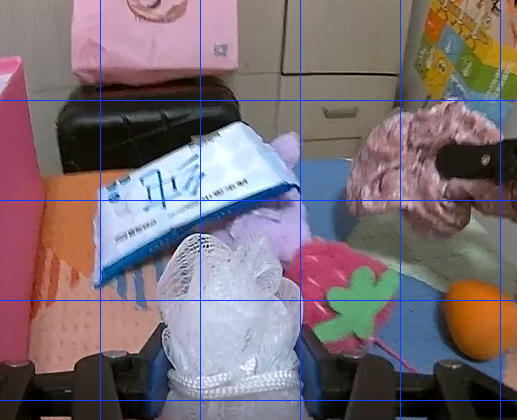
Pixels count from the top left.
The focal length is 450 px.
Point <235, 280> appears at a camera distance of 12.9 cm.
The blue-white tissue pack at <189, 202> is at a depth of 25.4 cm.
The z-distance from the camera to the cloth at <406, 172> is 25.1 cm.
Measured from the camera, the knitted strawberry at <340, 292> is 20.5 cm away.
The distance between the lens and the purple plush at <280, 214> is 26.0 cm.
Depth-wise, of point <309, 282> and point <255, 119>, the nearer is point <309, 282>.
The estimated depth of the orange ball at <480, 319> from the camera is 21.0 cm.
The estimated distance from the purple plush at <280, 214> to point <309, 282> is 6.0 cm.
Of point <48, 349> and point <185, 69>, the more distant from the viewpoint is point <185, 69>.
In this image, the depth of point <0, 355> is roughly 15.3 cm.
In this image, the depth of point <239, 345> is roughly 12.1 cm.
